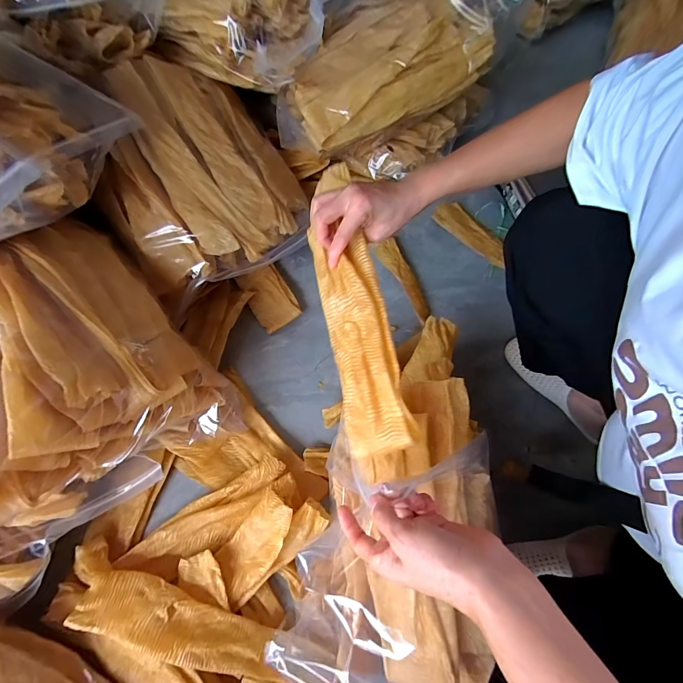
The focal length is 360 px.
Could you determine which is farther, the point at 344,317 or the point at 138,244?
the point at 138,244

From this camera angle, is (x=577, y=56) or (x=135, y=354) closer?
(x=135, y=354)

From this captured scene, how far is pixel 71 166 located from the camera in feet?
1.673

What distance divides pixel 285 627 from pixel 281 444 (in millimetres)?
254

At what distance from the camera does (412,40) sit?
63.1cm

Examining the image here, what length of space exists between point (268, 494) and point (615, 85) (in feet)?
2.059

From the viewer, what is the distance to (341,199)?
0.398 m

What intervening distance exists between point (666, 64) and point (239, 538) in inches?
28.40

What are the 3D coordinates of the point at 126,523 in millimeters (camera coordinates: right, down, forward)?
(-337, 285, 558)

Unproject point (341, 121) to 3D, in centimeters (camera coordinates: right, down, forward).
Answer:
(-0.1, -39.9, 64.7)

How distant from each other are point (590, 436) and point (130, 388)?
728mm

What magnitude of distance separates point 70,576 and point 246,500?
0.266 metres

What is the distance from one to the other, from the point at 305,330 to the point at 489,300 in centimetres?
38.8

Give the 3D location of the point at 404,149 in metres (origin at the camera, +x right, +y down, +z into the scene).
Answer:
(0.131, -0.400, 0.740)

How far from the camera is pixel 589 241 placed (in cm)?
38.4

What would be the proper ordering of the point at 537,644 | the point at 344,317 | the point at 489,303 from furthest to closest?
the point at 489,303, the point at 344,317, the point at 537,644

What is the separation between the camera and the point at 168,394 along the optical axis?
45.9cm

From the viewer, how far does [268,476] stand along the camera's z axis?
1.881ft

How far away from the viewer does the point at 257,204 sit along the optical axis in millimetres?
634

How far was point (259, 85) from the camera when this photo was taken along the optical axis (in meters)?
0.667

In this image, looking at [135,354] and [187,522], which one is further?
[187,522]

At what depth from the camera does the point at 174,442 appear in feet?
1.785

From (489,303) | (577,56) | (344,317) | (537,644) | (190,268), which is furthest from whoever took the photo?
(577,56)
